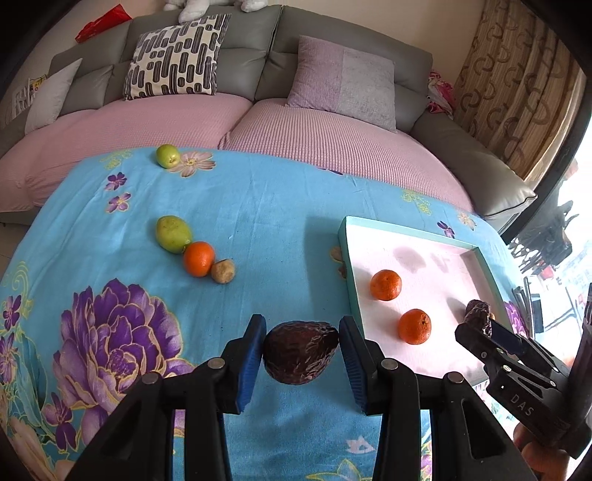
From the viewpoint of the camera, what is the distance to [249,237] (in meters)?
0.27

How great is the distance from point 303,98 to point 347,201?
1.663 ft

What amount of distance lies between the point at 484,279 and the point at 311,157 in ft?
1.38

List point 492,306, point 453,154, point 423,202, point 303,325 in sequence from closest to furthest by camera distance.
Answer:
point 303,325 < point 492,306 < point 423,202 < point 453,154

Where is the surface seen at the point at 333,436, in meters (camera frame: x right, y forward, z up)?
(0.029, 0.153, -0.152)

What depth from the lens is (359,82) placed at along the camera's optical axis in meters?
0.59

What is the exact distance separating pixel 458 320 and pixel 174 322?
13.80 inches

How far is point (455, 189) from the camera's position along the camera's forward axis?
54.2 centimetres

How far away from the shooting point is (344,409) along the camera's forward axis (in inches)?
6.73

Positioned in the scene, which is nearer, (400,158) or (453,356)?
(453,356)

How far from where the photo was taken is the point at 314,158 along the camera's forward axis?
0.44 meters

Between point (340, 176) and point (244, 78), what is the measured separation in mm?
701

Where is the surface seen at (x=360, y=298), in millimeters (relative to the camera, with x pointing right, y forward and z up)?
(67, 245, -42)

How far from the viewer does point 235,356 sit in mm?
88

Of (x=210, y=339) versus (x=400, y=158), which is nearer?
(x=210, y=339)

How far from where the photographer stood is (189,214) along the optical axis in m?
0.26

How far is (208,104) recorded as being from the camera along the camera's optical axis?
1.771 feet
